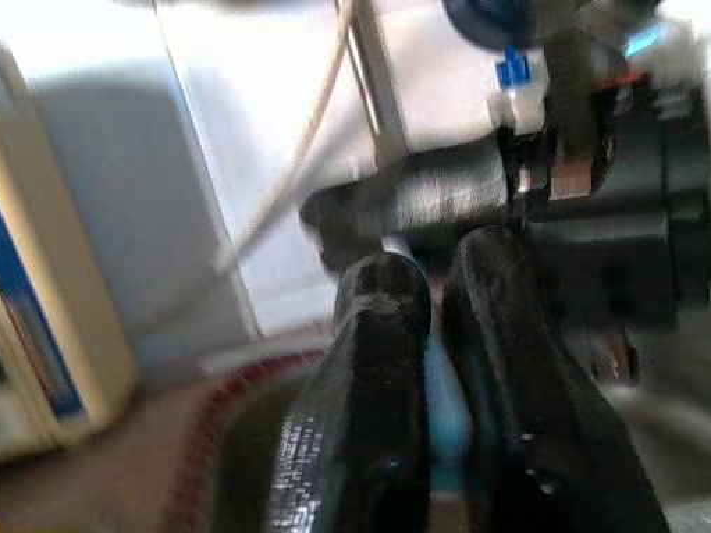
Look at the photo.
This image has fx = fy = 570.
Comparing the spot at 148,98 and the spot at 29,512, the more distant object is the spot at 148,98.
The distance between the lens and the spot at 305,311 is 0.570 m.
Measured from the camera, the farther of the spot at 434,439 and the spot at 351,73 is the spot at 351,73.
The range from the camera to the spot at 131,93 is 0.518 m.
The real-world distance between the spot at 131,93 and the spot at 351,73 is approximately 0.202 m.
The 3D distance between the spot at 148,98 and the spot at 380,84 comes to 0.217 m.
The spot at 380,84 has a depth from the camera of 0.548 m.
